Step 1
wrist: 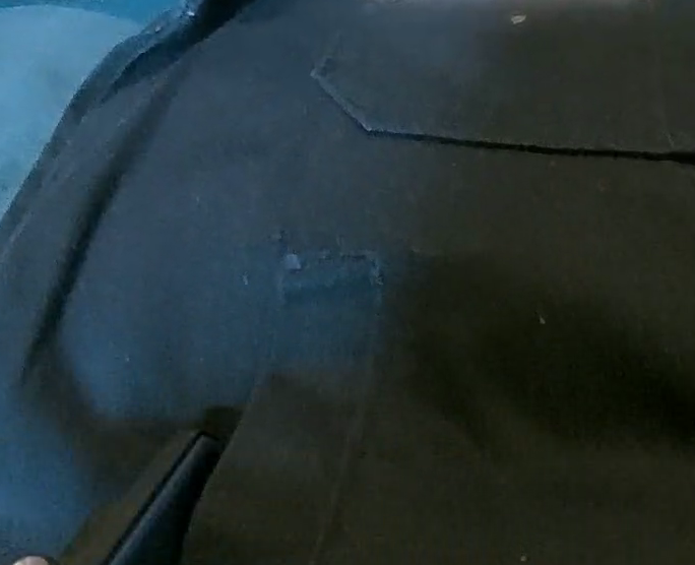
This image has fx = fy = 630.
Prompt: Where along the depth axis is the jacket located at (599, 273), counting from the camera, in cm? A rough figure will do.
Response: 9 centimetres

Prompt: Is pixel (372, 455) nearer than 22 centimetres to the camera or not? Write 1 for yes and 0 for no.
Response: 1

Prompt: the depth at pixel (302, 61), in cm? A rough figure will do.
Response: 14 centimetres

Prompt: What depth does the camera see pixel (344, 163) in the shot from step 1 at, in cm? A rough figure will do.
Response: 12 centimetres

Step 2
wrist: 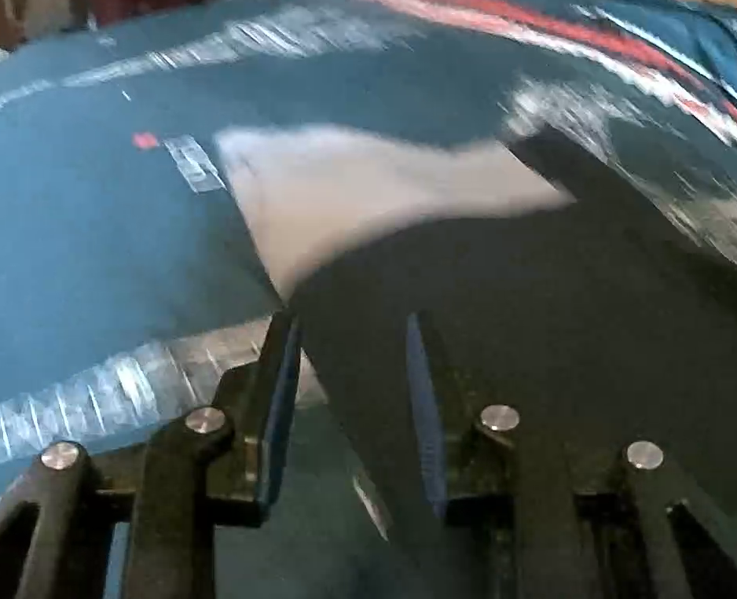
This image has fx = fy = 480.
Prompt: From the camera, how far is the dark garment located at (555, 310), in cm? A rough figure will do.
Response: 28 centimetres

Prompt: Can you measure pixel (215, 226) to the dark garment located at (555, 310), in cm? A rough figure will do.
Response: 24 centimetres

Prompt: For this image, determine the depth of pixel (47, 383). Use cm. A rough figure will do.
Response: 23 centimetres

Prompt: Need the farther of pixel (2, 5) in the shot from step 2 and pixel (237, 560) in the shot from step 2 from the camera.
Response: pixel (2, 5) in the shot from step 2

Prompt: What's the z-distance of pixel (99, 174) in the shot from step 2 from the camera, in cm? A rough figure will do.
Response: 38 centimetres

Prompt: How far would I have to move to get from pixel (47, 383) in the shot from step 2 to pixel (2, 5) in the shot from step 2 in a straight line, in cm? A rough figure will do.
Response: 169 centimetres

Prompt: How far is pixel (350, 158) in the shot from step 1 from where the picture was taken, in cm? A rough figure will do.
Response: 12 centimetres

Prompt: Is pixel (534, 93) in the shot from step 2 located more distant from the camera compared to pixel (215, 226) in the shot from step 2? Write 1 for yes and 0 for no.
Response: 1

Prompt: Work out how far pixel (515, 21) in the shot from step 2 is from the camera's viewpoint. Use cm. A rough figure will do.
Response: 69 centimetres

